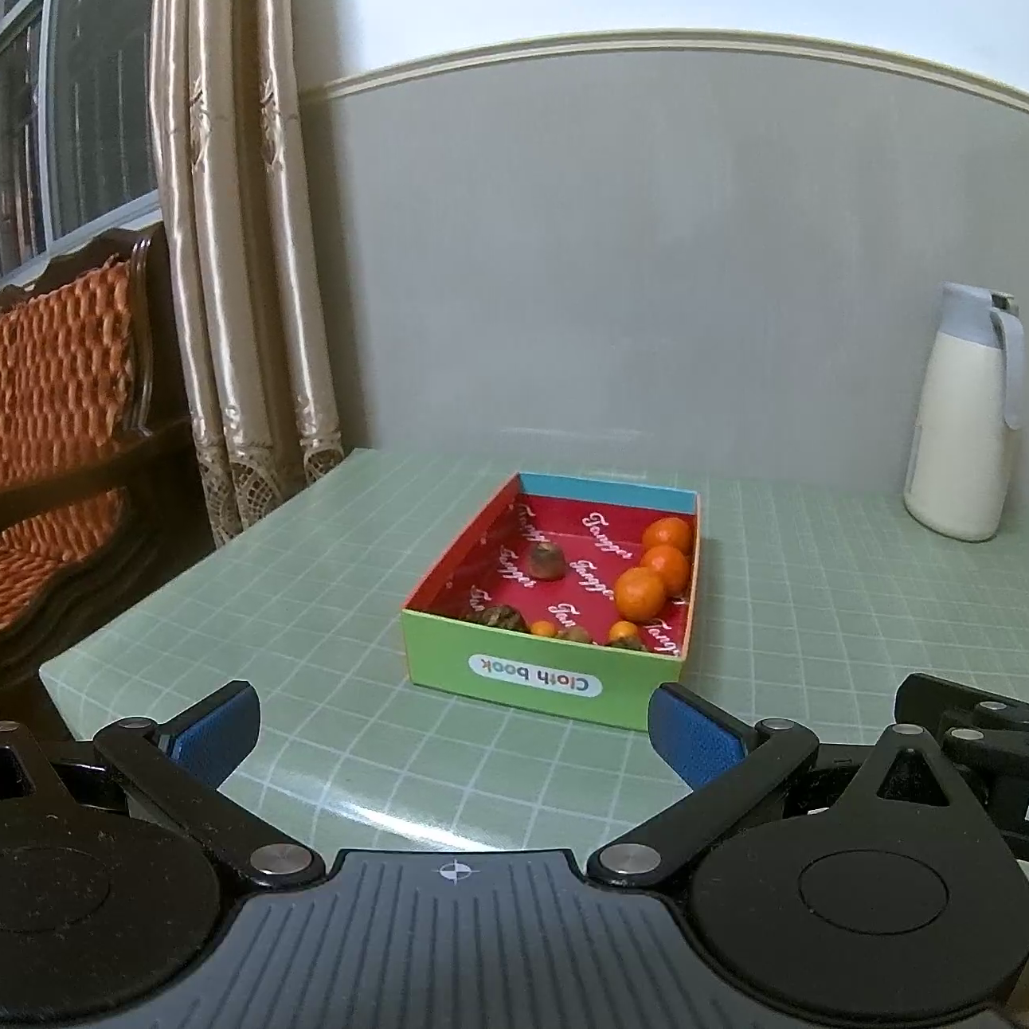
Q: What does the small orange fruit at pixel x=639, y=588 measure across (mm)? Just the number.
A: 38
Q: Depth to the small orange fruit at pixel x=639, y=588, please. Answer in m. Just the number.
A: 0.405
